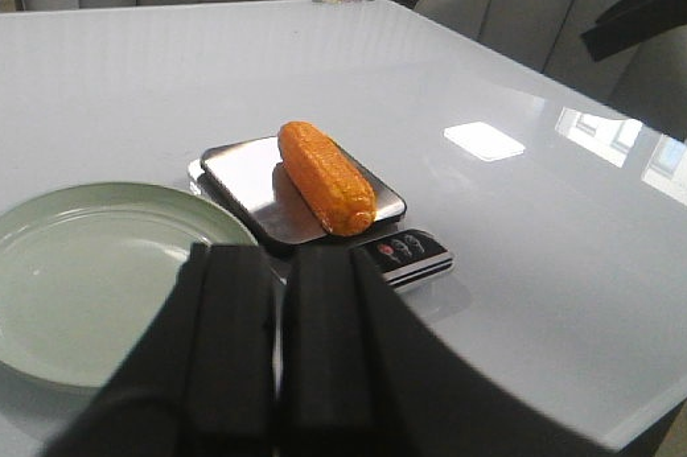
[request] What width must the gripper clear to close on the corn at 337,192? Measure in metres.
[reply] 0.045 m
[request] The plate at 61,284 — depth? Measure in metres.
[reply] 0.436 m
